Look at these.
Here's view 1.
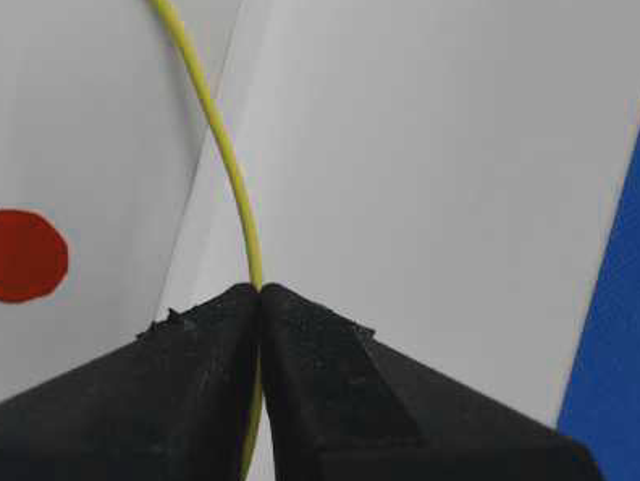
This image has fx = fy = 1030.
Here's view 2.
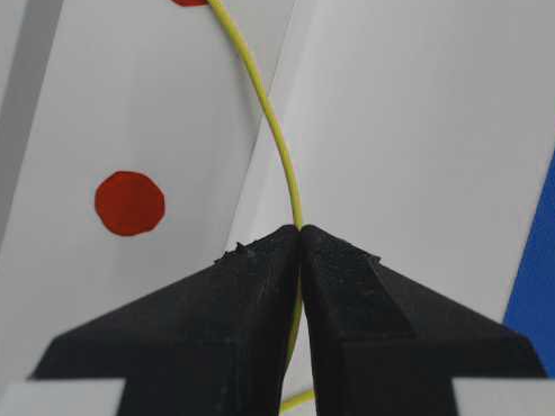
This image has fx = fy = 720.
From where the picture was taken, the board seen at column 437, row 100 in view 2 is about 0.214 metres away.
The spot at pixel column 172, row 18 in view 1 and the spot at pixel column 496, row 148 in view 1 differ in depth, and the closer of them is the spot at pixel column 172, row 18 in view 1.
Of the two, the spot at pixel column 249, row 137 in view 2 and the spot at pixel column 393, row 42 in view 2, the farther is the spot at pixel column 393, row 42 in view 2.
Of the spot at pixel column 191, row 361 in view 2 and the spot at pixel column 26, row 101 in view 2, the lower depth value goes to the spot at pixel column 191, row 361 in view 2.
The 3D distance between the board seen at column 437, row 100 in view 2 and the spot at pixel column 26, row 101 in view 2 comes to 0.116 metres.
